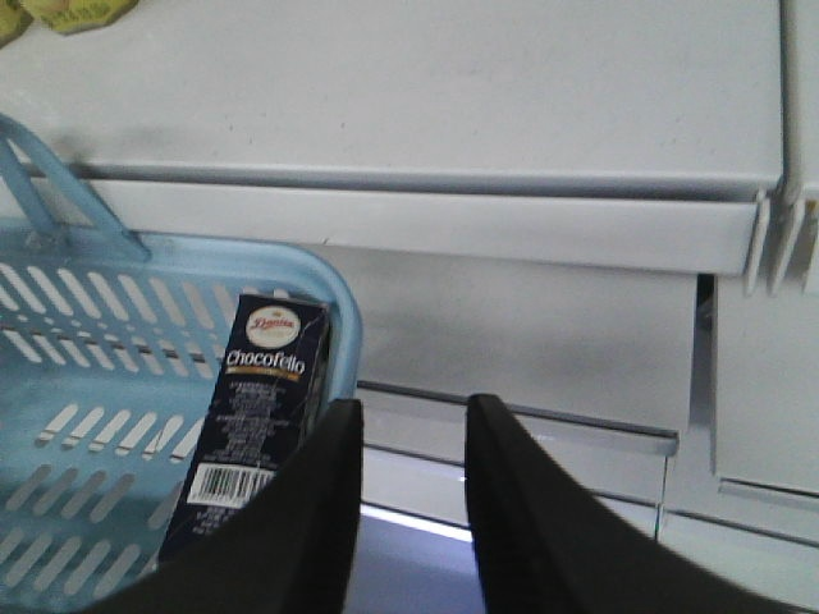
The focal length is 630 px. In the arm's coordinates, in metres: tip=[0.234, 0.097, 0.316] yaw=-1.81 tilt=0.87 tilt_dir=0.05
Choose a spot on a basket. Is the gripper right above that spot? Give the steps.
Basket: pixel (118, 316)
Going straight down, the gripper lands at: (475, 490)
Error right in the image ~ -0.217 m
Error up in the image ~ 0.114 m
Image right, in the arm's axes = (cos(yaw), sin(yaw)) = (cos(-1.81), sin(-1.81)) = (-0.237, -0.972)
Image up, in the arm's axes = (-sin(yaw), cos(yaw)) = (0.972, -0.237)
Move = error right * image right + error up * image up = -0.217 * (-0.237, -0.972) + 0.114 * (0.972, -0.237) = (0.162, 0.184) m
Goal = tip + move = (0.234, 0.097) + (0.162, 0.184) = (0.396, 0.281) m
Length of the move = sqrt(0.162**2 + 0.184**2) = 0.245 m
Lined up (within 0.02 m)? 0.245 >= 0.02, so no
